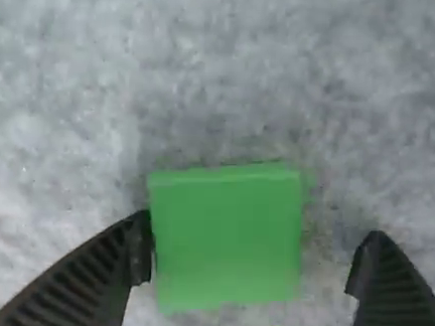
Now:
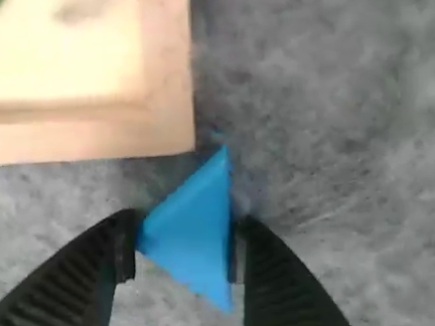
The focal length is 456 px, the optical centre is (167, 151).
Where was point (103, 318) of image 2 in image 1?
on the gripper
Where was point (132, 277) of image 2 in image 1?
on the gripper
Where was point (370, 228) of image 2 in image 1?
out of view
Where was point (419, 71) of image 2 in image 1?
out of view
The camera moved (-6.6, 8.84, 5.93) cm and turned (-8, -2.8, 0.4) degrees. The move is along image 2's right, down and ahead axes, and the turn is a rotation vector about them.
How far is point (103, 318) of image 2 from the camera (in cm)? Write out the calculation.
Same point in image 1: it moves with the camera, so can't triangulate
Estimated depth ≈ 10.2 cm
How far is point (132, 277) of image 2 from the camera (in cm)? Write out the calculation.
Same point in image 1: it moves with the camera, so can't triangulate
Estimated depth ≈ 11.8 cm
